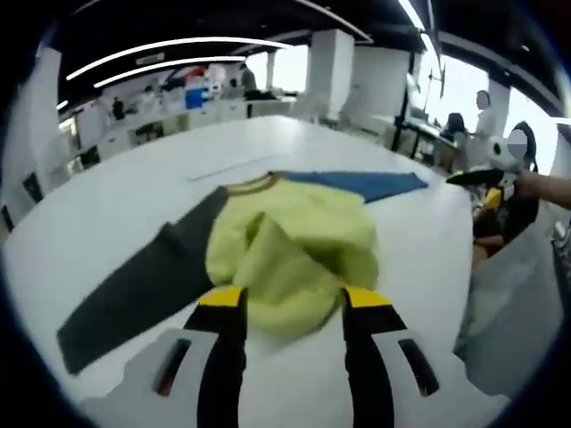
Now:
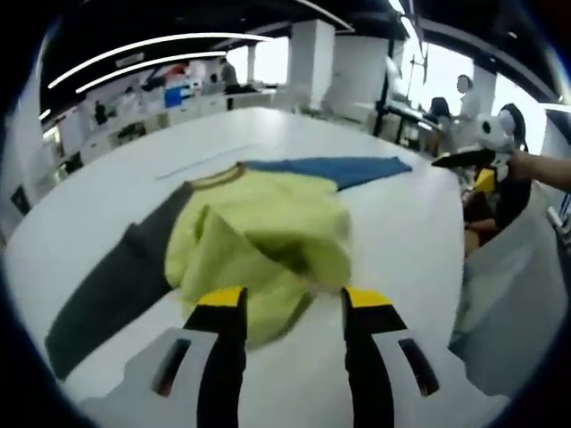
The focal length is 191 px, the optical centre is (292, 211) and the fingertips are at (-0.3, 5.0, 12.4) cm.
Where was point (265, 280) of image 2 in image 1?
[310, 281]
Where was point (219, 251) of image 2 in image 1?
[273, 253]
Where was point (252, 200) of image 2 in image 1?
[287, 208]
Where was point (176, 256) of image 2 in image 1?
[219, 256]
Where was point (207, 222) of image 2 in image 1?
[263, 227]
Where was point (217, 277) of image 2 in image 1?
[271, 277]
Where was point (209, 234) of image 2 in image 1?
[265, 238]
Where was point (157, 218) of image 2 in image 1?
[192, 220]
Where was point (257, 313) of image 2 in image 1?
[303, 308]
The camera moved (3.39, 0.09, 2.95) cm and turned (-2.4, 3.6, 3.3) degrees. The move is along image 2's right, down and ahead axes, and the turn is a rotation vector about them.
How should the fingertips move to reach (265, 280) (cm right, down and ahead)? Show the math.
Same point in image 1: (310, 281)
Lens distortion: too large to triangulate
Estimated depth ≈ 15.9 cm
Right of the camera ≈ -2.5 cm
Down from the camera ≈ 6.1 cm
Offset = (right, down, depth) − fingertips = (-2.5, 6.1, 15.9) − (-0.3, 5.0, 12.4) = (-2.2, 1.1, 3.5) cm
If I closed now, would that point be between the fingertips? no
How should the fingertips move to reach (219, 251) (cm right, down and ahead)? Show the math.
Same point in image 1: (273, 253)
Lens distortion: too large to triangulate
Estimated depth ≈ 14.7 cm
Right of the camera ≈ -6.1 cm
Down from the camera ≈ 3.3 cm
Offset = (right, down, depth) − fingertips = (-6.1, 3.3, 14.7) − (-0.3, 5.0, 12.4) = (-5.8, -1.7, 2.3) cm
If I closed now, would that point be between the fingertips? no
